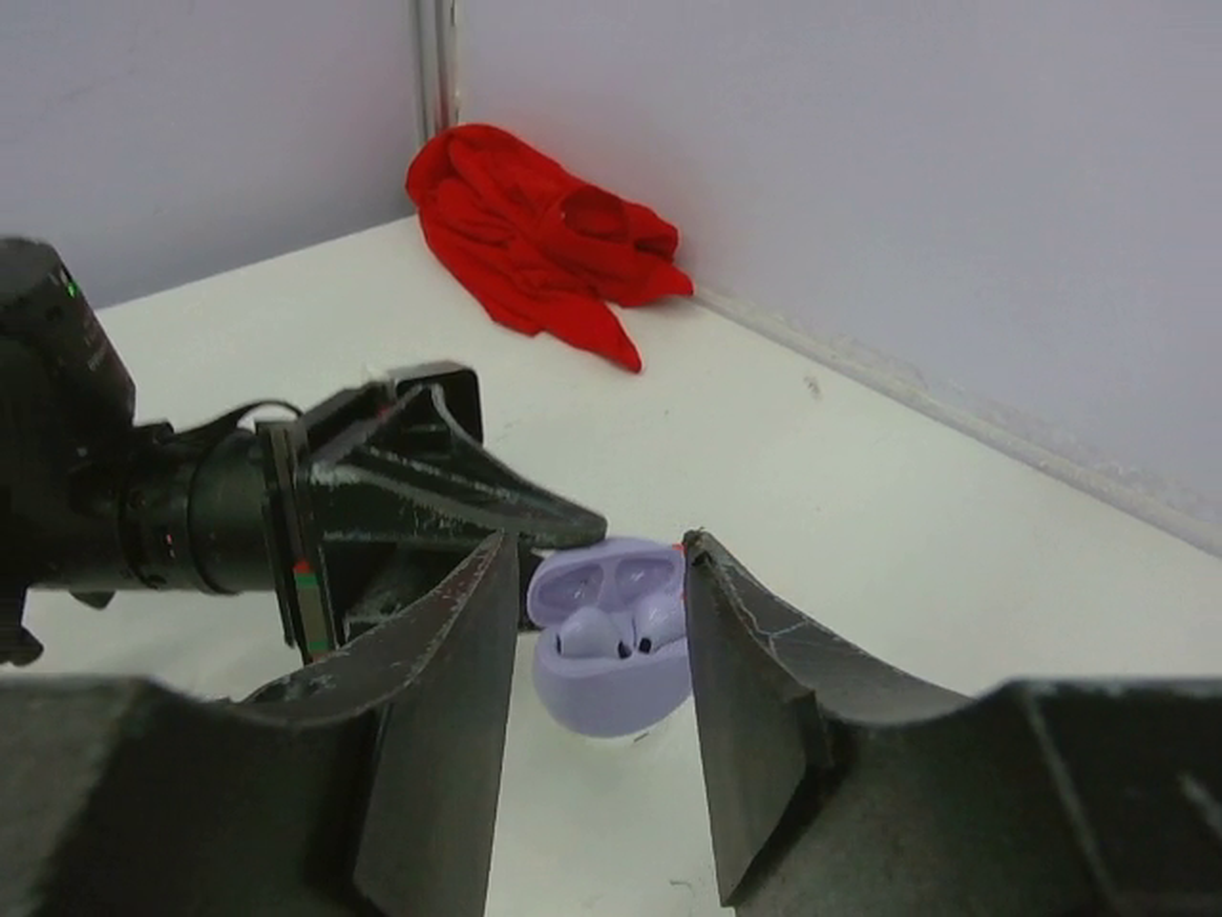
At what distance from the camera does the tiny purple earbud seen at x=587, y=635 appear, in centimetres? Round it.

about 19 centimetres

